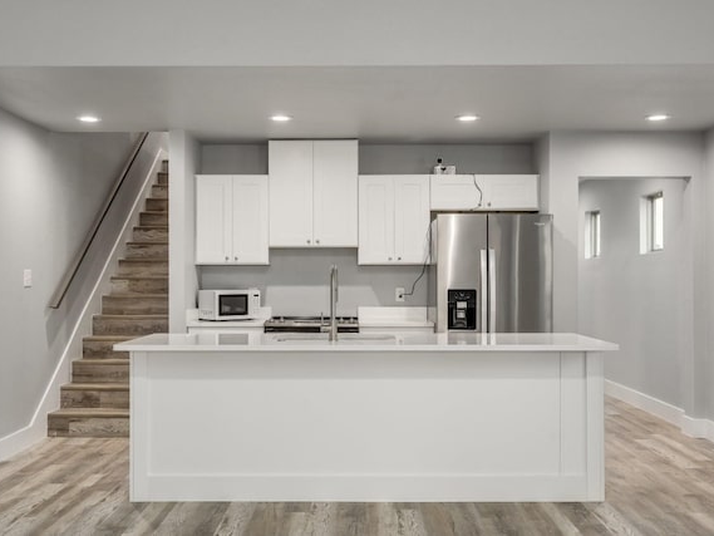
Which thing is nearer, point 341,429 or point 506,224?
point 341,429

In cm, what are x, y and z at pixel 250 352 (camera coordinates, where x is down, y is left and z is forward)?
(44, 56, 363)

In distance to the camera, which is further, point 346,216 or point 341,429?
point 346,216

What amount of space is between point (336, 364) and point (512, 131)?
2.73 meters

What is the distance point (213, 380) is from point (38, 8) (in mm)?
2195

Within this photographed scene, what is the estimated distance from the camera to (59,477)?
166 inches

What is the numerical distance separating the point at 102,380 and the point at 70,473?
1459 mm

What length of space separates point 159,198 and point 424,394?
4715 mm

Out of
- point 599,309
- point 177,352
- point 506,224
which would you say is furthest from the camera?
point 599,309

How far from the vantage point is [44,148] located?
5.36m

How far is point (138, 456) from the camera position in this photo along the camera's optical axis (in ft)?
12.1

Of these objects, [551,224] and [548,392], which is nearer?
[548,392]

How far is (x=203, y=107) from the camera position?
15.3ft

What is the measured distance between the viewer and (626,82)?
4008 millimetres

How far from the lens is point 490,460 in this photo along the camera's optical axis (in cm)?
369

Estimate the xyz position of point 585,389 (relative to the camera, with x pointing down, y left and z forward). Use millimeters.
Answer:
(643, -1207, 3666)

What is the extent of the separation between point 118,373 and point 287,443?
8.27ft

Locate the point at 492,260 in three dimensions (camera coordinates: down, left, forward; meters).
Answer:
(-0.06, -1.03, 5.25)

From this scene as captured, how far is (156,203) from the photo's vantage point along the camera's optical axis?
7436 mm

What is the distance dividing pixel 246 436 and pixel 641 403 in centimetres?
424

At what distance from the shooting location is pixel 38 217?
5227 millimetres

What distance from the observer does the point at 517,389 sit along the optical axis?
12.1ft

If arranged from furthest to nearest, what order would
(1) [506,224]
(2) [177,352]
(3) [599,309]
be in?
1. (3) [599,309]
2. (1) [506,224]
3. (2) [177,352]
